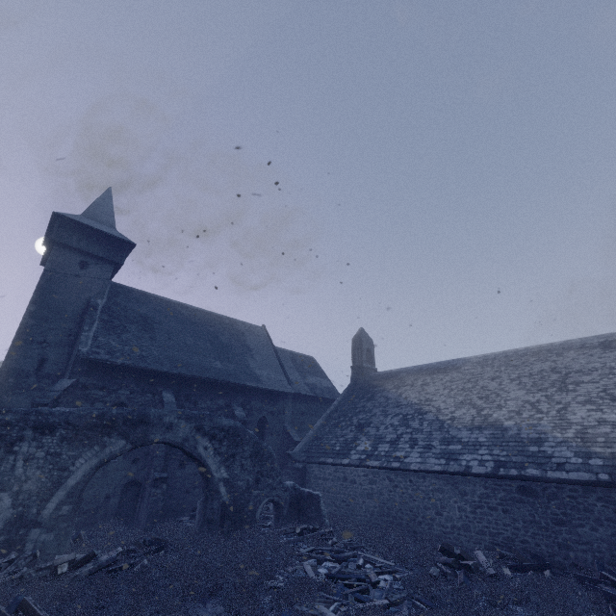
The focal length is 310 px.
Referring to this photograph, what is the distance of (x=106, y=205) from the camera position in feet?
69.8

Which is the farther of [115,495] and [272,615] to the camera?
[115,495]

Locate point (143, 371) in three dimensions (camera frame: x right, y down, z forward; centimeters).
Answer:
(-873, 335, 1639)

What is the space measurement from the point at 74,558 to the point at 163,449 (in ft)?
20.7

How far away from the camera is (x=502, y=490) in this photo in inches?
446

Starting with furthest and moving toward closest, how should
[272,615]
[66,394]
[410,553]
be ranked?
[66,394] > [410,553] > [272,615]

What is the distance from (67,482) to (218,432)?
5292mm

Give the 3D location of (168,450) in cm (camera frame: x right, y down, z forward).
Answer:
(-677, 696, 1500)

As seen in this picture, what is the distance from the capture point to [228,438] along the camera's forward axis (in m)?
13.8

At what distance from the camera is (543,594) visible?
7816 mm

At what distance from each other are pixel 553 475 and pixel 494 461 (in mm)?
1969

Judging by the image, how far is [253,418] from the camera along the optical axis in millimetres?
20031

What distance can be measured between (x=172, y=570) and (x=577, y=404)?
15588mm

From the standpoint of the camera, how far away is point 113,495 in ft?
46.0

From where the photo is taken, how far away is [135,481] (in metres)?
14.7

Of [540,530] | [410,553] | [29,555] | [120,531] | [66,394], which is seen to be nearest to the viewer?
[29,555]

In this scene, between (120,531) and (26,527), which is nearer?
(26,527)

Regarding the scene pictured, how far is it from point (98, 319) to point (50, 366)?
312 cm

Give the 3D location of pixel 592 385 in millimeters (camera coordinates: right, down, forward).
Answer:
(11990, 3266, 12984)

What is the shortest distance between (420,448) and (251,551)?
28.4ft

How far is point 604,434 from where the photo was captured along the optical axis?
10.7 metres

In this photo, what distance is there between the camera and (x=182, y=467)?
16312 mm

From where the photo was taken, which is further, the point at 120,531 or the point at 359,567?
the point at 120,531
